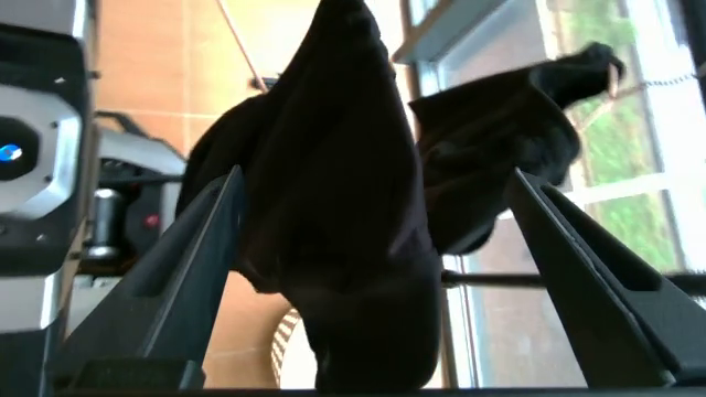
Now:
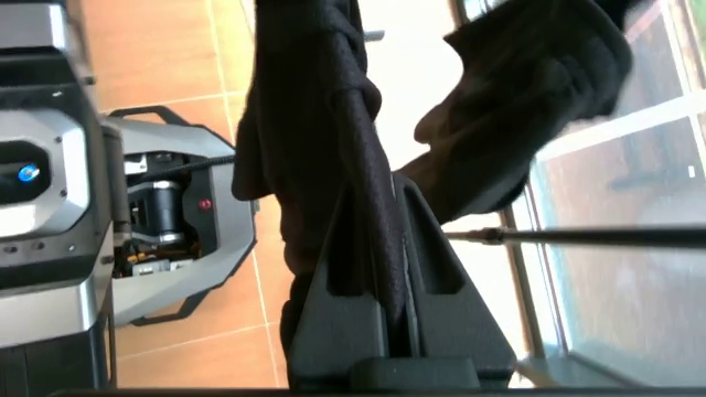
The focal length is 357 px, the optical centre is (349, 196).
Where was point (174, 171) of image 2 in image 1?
[121, 182]
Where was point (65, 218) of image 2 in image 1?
[41, 206]
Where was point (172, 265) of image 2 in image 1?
[96, 282]
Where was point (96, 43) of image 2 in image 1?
hidden
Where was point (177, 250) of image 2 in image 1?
[104, 267]
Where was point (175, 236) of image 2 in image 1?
[108, 251]
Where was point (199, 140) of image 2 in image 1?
[156, 154]
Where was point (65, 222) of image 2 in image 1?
[40, 210]
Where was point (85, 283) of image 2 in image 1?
[53, 277]
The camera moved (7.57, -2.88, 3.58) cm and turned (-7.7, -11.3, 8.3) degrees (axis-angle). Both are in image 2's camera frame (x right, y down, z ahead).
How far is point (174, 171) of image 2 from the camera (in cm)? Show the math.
In image 1: (121, 182)
Lens distortion: small
With the camera's turn undone = (121, 182) rotated by (7.7, 11.3, -8.3) degrees = (206, 163)
Disparity in x = 206 - 174 = 32 px
Pixels from centre = 206 - 349 = -143 px
Depth = (focal length × move right - pixels from centre × move ahead) / disparity = (357 × 7.57 - (-143) × 3.58) / 32 = (2702.49 - (-511.94)) / 32 = 3214.43 / 32 = 100.5 cm
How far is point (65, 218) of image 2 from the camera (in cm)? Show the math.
In image 1: (41, 206)
Lens distortion: small
With the camera's turn undone = (41, 206) rotated by (7.7, 11.3, -8.3) degrees = (148, 194)
Disparity in x = 148 - 65 = 83 px
Pixels from centre = 148 - 349 = -201 px
Depth = (focal length × move right - pixels from centre × move ahead) / disparity = (357 × 7.57 - (-201) × 3.58) / 83 = (2702.49 - (-719.58)) / 83 = 3422.07 / 83 = 41.2 cm
